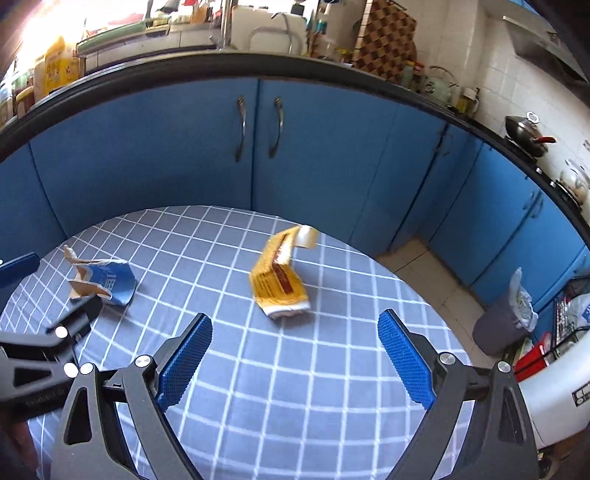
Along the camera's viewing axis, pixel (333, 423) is 12.3 cm out.
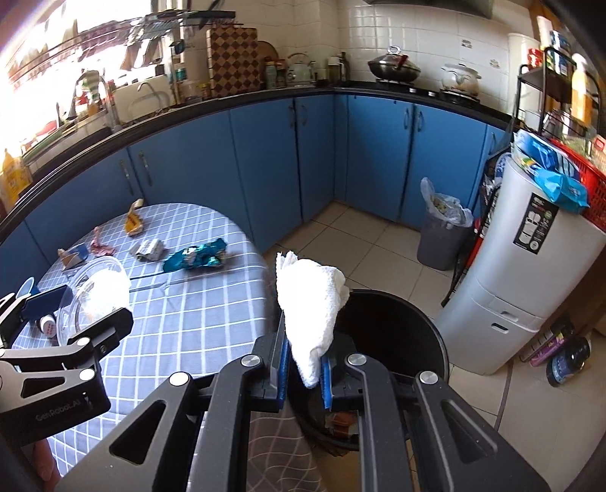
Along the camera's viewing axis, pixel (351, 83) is 136.6 cm out.
